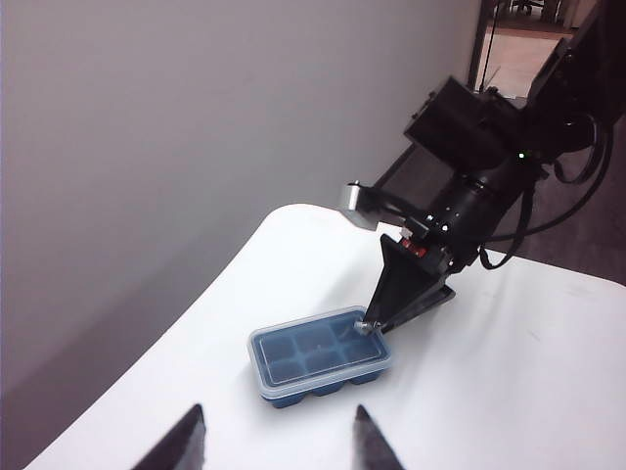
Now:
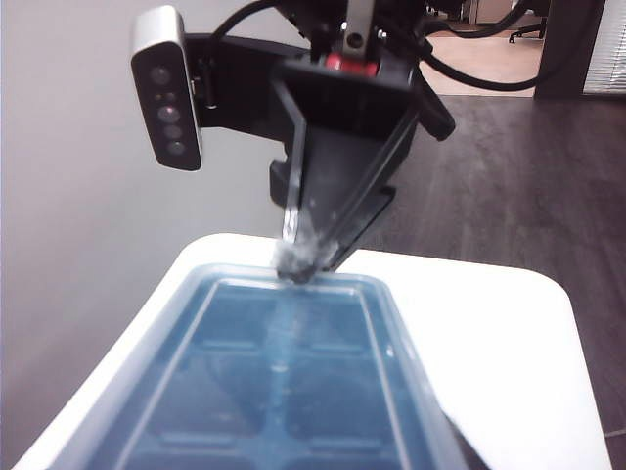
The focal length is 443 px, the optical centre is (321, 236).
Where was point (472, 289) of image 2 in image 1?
[555, 291]
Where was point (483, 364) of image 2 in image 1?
[561, 365]
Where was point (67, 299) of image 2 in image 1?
[150, 246]
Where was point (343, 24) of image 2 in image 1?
moved
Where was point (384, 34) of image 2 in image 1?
moved
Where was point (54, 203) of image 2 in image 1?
[151, 155]
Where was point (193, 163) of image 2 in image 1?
moved
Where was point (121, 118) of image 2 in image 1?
[218, 84]
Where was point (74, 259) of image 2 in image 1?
[161, 211]
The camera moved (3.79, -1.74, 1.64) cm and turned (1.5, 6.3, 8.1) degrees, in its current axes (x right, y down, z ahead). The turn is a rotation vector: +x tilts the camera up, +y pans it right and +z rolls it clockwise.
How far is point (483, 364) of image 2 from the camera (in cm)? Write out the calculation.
Same point in image 1: (561, 365)
Lens distortion: small
With the camera's turn undone = (561, 365) rotated by (-1.5, -6.3, -8.1) degrees = (518, 340)
Parallax in x = 518 - 483 = 35 px
Pixels from centre = 518 - 321 = 197 px
Depth = (focal length * move right - pixels from centre * move ahead) / parallax = (443 * 3.79 - 197 * 1.64) / 35 = (1678.97 - 323.08) / 35 = 1355.89 / 35 = 38.7 cm
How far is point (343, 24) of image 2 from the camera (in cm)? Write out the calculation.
Same point in image 1: it moved, so can't triangulate
Depth by eye ≈ 17.3 cm
